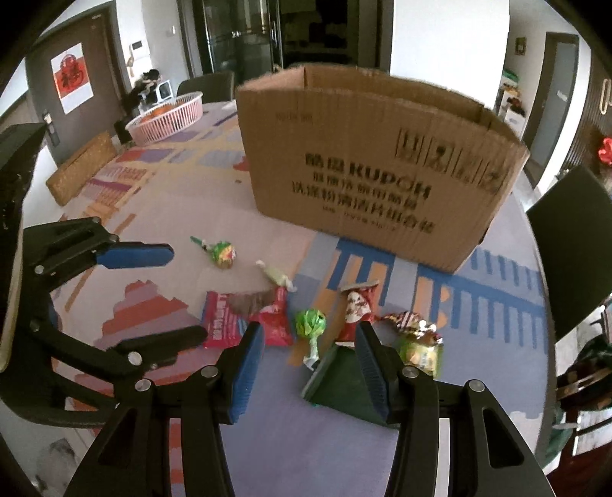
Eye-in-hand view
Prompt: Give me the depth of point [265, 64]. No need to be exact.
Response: 121 cm

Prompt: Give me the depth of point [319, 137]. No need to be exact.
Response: 16 cm

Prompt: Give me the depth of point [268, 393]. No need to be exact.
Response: 16 cm

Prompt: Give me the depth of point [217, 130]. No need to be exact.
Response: 46 cm

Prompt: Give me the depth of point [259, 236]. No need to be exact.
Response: 25 cm

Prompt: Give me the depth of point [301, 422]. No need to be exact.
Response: 15 cm

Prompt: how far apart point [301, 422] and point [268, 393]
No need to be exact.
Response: 3 cm

